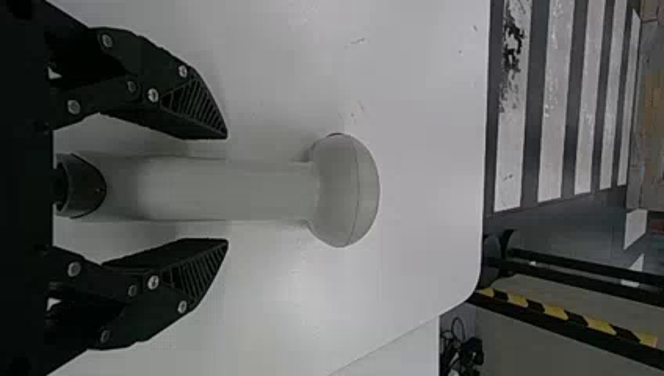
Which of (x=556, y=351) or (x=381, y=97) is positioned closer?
(x=381, y=97)

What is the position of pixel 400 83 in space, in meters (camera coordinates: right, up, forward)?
(0.056, 0.092, 0.303)

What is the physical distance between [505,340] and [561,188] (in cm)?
165.7

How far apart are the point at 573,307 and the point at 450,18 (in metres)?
2.06

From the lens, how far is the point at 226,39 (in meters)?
0.20

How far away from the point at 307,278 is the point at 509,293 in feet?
6.82

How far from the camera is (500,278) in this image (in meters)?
2.15

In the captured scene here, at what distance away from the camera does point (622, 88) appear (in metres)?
4.18

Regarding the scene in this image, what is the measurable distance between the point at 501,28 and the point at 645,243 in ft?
22.50

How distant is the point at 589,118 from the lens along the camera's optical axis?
335.7 centimetres

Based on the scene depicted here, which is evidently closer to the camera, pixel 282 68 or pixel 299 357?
pixel 282 68

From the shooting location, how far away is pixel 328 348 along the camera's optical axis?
0.890 ft

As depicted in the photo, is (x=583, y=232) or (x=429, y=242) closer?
(x=429, y=242)

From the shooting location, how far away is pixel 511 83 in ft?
7.05

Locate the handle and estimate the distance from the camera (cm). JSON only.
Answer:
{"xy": [227, 190], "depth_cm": 16.2}

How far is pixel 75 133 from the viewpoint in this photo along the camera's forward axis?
153mm

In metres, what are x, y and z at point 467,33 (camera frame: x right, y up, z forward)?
(0.143, 0.168, 0.372)

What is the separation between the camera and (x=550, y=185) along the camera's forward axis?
2.77m
